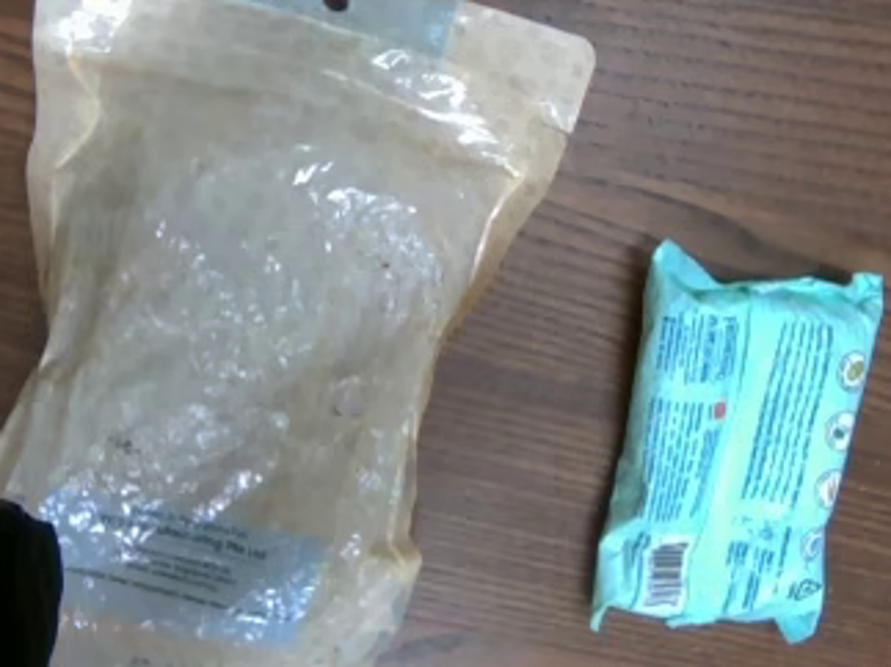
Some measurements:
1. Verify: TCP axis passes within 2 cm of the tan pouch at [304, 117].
no
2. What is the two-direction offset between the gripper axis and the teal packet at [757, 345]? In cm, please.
right 8.9 cm, down 7.9 cm
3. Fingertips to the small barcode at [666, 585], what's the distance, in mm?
218 mm
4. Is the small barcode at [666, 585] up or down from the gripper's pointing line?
down
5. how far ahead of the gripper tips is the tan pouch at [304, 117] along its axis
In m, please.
0.168 m
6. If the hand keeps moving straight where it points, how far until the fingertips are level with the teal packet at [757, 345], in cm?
16.3 cm
